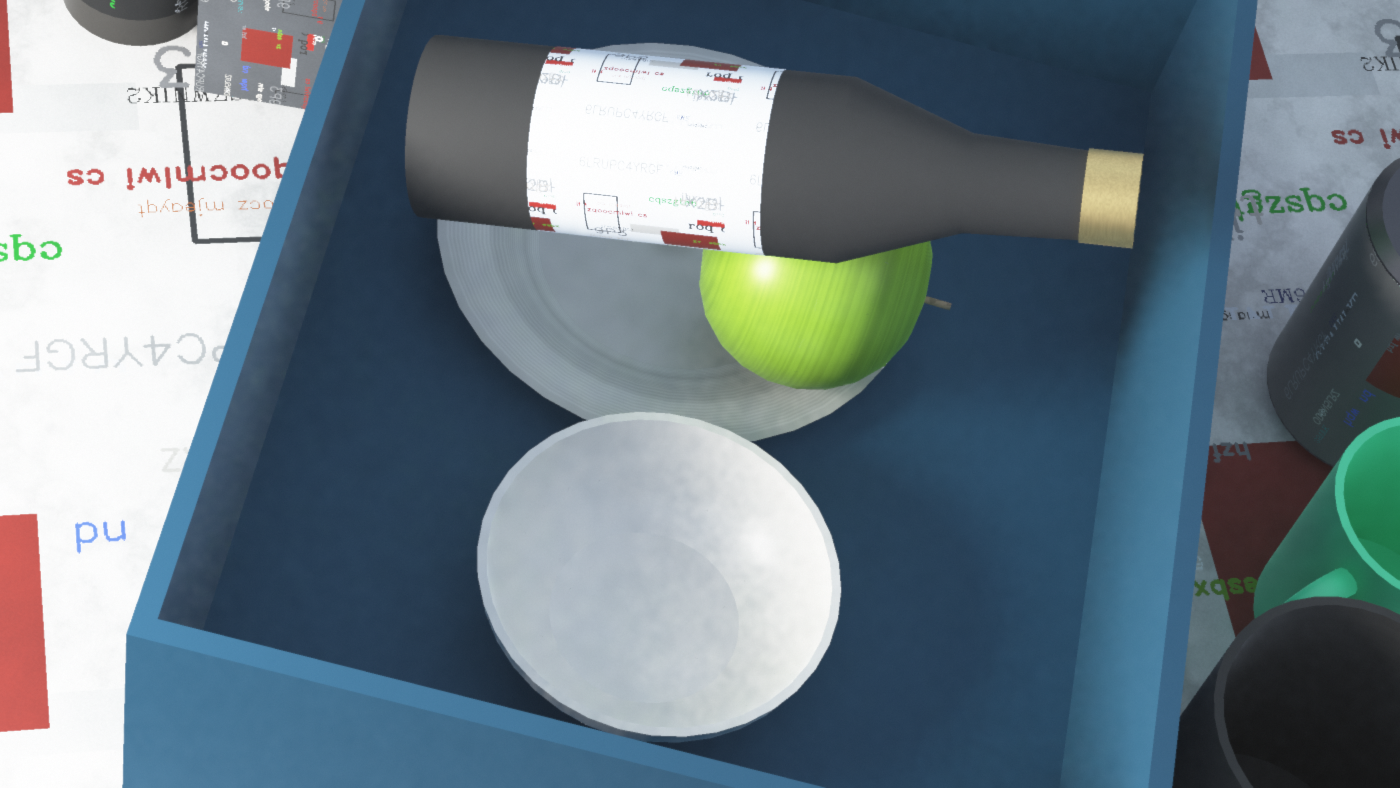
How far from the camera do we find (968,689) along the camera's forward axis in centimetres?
99.4

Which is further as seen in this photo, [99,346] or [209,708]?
[99,346]

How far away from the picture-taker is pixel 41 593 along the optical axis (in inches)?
37.67

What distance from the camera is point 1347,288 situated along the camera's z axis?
1.01 m

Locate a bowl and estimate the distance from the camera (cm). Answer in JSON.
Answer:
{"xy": [658, 576], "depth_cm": 99.2}

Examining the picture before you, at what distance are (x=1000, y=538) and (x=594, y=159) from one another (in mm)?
211

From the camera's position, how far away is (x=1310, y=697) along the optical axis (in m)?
0.96

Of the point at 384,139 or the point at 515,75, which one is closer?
the point at 515,75

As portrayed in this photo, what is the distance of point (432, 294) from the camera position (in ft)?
3.42

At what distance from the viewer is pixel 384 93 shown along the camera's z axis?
3.558 feet

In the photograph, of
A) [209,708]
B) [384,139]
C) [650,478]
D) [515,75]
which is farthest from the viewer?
[384,139]

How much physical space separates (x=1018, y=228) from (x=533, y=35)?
0.26 m

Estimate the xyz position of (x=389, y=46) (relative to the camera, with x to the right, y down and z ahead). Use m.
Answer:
(-0.114, -0.128, 1.085)

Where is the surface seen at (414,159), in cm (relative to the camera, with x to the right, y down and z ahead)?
(-9.1, -7.5, 94.0)

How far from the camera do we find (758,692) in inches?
37.84

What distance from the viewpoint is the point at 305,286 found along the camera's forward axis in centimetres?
100.3

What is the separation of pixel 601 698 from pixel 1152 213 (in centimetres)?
28.4

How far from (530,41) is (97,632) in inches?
11.51
